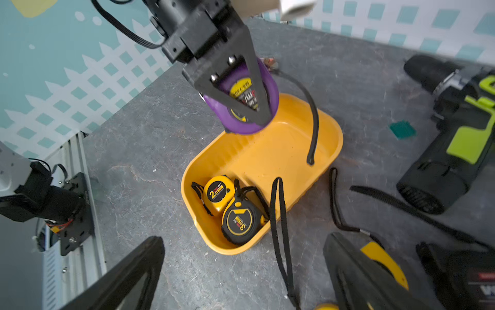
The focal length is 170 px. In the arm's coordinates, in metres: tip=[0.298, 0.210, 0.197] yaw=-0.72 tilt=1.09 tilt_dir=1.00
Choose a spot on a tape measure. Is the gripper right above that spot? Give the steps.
Tape measure: at (243, 220)
Going straight down, the gripper lands at: (280, 268)
Error right in the picture ≈ -0.046 m
Error up in the picture ≈ 0.055 m
Picture right, in the arm's axes = (cos(yaw), sin(yaw)) = (cos(-0.72), sin(-0.72)) = (0.752, -0.659)
Picture up, in the arm's axes = (-sin(yaw), cos(yaw)) = (0.659, 0.752)
Move = error right · picture right + error up · picture up = -0.046 · (0.752, -0.659) + 0.055 · (0.659, 0.752) = (0.002, 0.072) m
Target = tip + move = (0.298, 0.210) + (0.002, 0.072) = (0.300, 0.282) m
Distance to move = √(0.002² + 0.072²) = 0.072 m
Lined up (within 0.02 m)? 0.072 ≥ 0.02, so no
